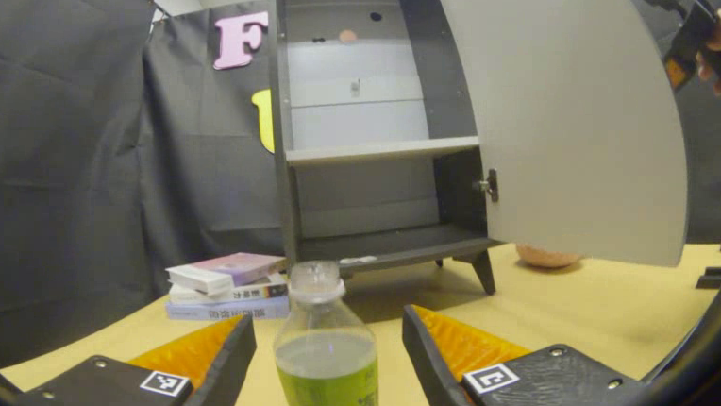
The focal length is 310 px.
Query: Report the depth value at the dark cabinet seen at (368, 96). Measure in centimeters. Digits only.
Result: 77.8
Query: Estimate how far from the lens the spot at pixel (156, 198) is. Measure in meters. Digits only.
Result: 0.992
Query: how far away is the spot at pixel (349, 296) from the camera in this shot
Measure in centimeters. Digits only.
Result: 72.3
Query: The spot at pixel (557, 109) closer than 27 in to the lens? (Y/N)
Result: Y
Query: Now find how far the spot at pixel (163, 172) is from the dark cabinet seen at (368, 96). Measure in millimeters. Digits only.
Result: 854
